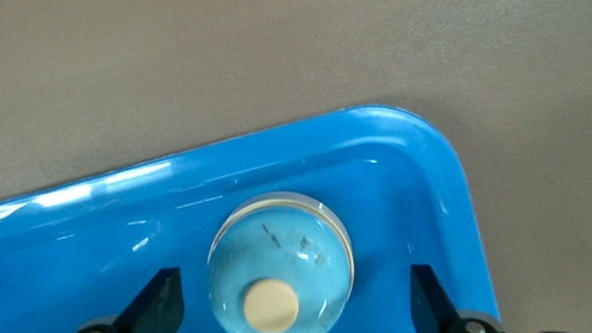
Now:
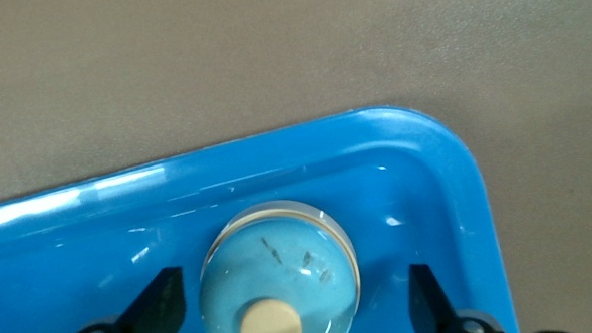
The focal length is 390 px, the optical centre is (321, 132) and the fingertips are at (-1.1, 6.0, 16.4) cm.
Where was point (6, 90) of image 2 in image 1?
[30, 92]
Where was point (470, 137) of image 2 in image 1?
[455, 133]
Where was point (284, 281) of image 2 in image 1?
[283, 264]
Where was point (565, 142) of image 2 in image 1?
[545, 137]
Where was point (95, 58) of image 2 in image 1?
[110, 62]
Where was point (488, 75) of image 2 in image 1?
[472, 75]
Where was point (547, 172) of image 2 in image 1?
[528, 164]
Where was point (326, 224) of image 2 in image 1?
[323, 213]
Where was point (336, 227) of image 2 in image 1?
[332, 216]
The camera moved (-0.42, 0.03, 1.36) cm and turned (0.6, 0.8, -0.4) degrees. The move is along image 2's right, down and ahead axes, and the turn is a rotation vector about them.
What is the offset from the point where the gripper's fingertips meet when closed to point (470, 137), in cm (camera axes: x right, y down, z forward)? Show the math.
Same point in image 1: (455, 133)
Lens distortion: small
Without the rotation = (455, 133) rotated by (-0.6, -0.8, 0.4) degrees = (449, 138)
Shift in x = 449 − 470 = -21 px
Pixels from centre = 449 − 321 = 128 px
Depth = (focal length × move right − pixels from centre × move ahead) / shift = (390 × (-0.42) − 128 × 1.36) / (-21) = (-163.8 − 174.08) / (-21) = -337.88 / (-21) = 16.1 cm
Right of the camera = (x − centre x) × depth / focal length = (470 − 321) × 16.1 / 390 = 6.2 cm
Down from the camera = (y − centre y) × depth / focal length = (137 − 132) × 16.1 / 390 = 0.2 cm
From the fingertips = (right, down, depth) − fingertips = (6.2, 0.2, 16.1) − (-1.1, 6.0, 16.4) = (7.3, -5.8, -0.3) cm
Between the fingers? no
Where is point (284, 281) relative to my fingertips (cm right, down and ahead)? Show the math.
Same point in image 1: (283, 264)
Lens distortion: small
Without the rotation = (283, 264) rotated by (-0.6, -0.8, 0.4) degrees = (276, 268)
Shift in y = 268 − 281 = -13 px
Pixels from centre = 268 − 132 = 136 px
Depth = (focal length × move down − pixels from centre × move ahead) / shift = (390 × 0.03 − 136 × 1.36) / (-13) = (11.7 − 184.96) / (-13) = -173.26 / (-13) = 13.3 cm
Right of the camera = (x − centre x) × depth / focal length = (284 − 321) × 13.3 / 390 = -1.3 cm
Down from the camera = (y − centre y) × depth / focal length = (281 − 132) × 13.3 / 390 = 5.1 cm
From the fingertips = (right, down, depth) − fingertips = (-1.3, 5.1, 13.3) − (-1.1, 6.0, 16.4) = (-0.2, -0.9, -3.1) cm
Between the fingers? maybe
